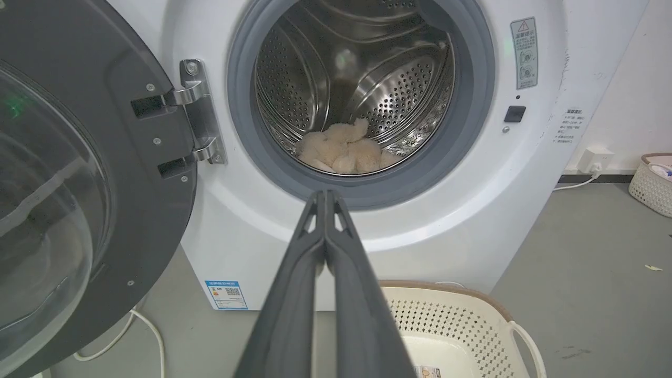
the depth at the surface at (60,35)? Give it in millimetres. Tell me briefly. Answer: 211 mm, roughly.
Give me the depth of the surface at (245,307). Give it in millimetres. Tell me briefly. Answer: It's 601 mm away.
Compute the depth of the surface at (490,164) in camera coordinates. Give it in millimetres. Tell me briefly. Answer: Looks like 387 mm.
Camera-to-surface at (573,327) range? Give it in millimetres. Tell me briefly. Answer: 576 mm.
Quick one: the surface at (249,213) nearer the lens than the surface at (548,324)? Answer: yes
